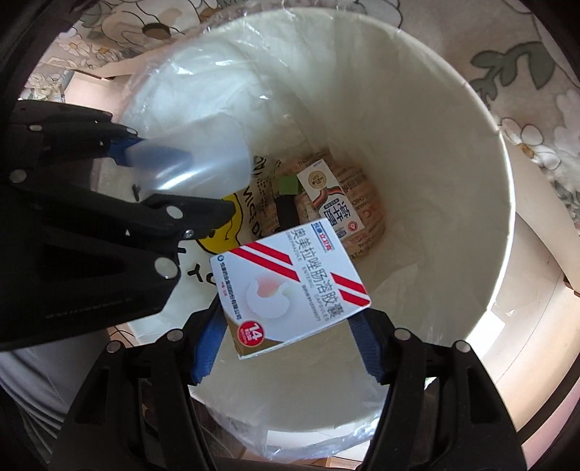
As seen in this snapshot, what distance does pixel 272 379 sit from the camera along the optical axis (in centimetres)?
13.4

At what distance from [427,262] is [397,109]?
101 millimetres

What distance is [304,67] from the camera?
11.6cm

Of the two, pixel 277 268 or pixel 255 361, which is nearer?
pixel 277 268

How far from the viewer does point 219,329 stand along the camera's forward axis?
0.293 feet

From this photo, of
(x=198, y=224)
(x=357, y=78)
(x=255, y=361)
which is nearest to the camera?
(x=198, y=224)

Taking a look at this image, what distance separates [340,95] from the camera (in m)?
0.140

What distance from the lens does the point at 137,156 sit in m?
0.085

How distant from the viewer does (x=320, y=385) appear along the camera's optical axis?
11.7 centimetres

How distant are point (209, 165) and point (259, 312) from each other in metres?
0.067

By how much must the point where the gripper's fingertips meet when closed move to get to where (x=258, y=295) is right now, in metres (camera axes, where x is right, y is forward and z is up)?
(-0.012, -0.049, 0.015)

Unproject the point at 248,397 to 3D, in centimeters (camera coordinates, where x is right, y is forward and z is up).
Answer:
(-2.5, 11.8, -10.6)

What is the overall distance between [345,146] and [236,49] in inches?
7.11

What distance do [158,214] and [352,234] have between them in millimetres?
290

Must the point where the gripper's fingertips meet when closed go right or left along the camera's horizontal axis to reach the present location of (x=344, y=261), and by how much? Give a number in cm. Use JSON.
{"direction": "right", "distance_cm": 2.2}

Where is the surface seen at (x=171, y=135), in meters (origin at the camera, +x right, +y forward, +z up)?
(-0.057, 0.090, 0.050)

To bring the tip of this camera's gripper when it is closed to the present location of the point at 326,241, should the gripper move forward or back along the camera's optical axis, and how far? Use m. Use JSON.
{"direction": "back", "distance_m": 0.038}

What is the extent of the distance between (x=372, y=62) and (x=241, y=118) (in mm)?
128

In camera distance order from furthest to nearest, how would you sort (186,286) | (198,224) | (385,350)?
(186,286), (198,224), (385,350)

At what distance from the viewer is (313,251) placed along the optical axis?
0.089 meters

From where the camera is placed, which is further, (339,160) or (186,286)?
(339,160)

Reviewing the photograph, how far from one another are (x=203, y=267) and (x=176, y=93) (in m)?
0.165

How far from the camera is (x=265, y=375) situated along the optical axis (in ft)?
0.453

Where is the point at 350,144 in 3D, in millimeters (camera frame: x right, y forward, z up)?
(72, 232, 106)

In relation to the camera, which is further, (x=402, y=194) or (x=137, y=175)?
(x=402, y=194)

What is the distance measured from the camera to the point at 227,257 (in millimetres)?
88

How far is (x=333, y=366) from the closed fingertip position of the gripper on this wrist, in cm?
5.9
